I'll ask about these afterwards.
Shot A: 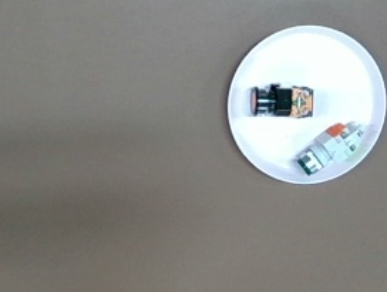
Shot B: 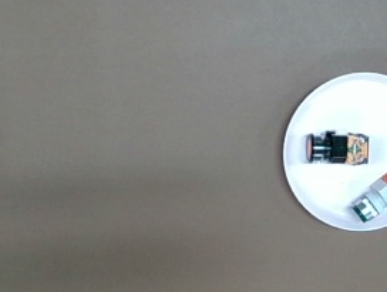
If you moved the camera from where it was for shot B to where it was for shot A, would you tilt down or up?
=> down
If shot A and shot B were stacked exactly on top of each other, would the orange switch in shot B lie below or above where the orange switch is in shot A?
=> below
